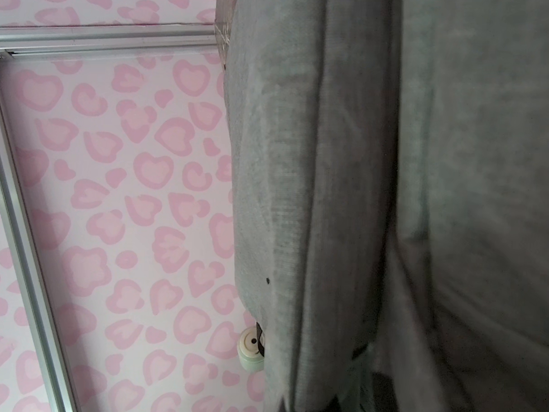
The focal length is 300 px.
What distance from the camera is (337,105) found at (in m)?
0.07

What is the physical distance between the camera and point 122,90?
636 millimetres

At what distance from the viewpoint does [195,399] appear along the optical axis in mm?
615

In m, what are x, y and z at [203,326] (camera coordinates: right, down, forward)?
(-0.145, 0.234, 0.631)

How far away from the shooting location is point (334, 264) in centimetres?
7.3

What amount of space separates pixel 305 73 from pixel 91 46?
674 mm

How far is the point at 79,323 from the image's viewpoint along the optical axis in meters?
0.58

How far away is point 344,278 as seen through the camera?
7.4 cm

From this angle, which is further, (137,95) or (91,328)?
(137,95)

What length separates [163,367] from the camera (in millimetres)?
608

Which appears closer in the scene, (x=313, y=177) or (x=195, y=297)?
(x=313, y=177)

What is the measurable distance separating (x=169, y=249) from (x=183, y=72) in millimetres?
335

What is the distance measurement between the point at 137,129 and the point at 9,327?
0.39m

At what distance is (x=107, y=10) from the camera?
0.57 metres

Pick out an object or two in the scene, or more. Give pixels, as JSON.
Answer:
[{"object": "laptop bag", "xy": [277, 193]}]

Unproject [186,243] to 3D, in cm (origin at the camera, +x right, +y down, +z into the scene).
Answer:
(-17.5, 7.4, 63.9)

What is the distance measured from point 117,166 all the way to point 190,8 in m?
0.30
